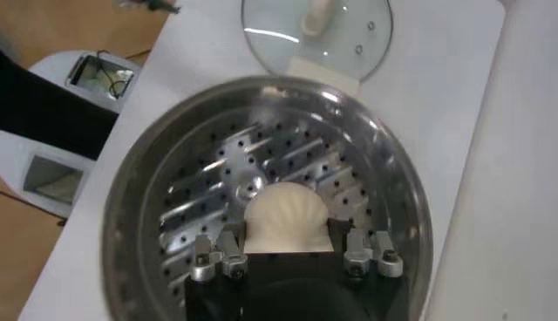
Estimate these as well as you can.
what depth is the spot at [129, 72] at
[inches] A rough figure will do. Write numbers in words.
forty-one inches
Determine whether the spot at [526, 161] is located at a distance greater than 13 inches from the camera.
yes
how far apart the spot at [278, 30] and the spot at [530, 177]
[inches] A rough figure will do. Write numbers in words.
twenty-one inches
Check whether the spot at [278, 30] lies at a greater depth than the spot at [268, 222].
yes
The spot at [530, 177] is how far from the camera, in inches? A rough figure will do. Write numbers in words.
twenty inches
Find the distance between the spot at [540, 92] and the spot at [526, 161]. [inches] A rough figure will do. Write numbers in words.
six inches
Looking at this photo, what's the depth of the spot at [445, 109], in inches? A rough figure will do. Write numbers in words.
twenty-one inches
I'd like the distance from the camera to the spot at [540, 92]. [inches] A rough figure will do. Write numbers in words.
twenty-one inches
